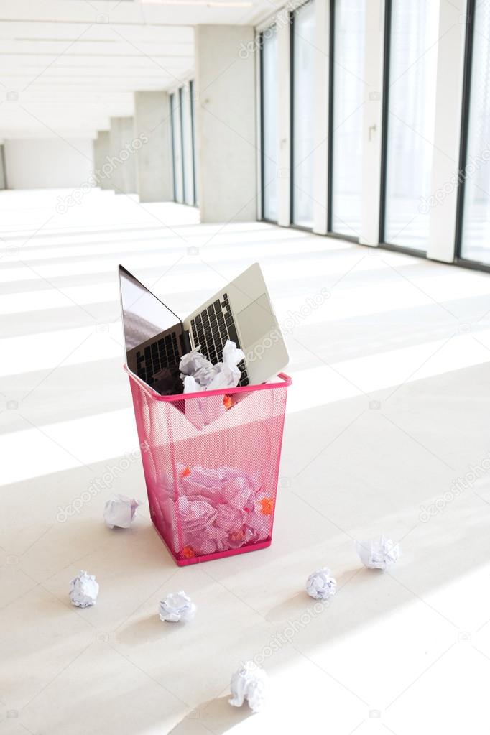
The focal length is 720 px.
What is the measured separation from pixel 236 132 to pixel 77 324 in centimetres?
817

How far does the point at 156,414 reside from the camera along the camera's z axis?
1610mm

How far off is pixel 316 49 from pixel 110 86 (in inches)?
372

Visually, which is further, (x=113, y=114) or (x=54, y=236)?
(x=113, y=114)

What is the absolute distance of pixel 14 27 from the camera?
10.6m

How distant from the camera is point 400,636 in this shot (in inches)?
55.6

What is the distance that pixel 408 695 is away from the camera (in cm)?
125

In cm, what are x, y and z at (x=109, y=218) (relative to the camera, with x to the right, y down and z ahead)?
(-254, -280, 1348)

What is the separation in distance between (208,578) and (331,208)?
27.2 feet

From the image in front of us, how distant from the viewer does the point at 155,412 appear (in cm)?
161

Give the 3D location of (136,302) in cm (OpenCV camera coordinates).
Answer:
(-27, -16, 178)

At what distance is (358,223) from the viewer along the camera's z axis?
879cm

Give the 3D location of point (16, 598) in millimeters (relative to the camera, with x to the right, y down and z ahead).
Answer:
(-496, 500, 1557)

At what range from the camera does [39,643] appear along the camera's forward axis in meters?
1.41

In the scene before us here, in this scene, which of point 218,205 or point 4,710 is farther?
point 218,205

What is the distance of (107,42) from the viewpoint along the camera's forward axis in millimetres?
11500

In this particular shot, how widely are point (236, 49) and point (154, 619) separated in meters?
11.4

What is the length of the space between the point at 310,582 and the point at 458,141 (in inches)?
215

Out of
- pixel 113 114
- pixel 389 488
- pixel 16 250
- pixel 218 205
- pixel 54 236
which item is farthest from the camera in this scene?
pixel 113 114

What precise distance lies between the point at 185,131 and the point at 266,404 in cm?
1819

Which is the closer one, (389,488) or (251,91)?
(389,488)

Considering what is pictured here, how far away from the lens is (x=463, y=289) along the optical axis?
528cm

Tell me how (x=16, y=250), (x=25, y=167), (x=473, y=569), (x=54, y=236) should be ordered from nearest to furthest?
(x=473, y=569) < (x=16, y=250) < (x=54, y=236) < (x=25, y=167)
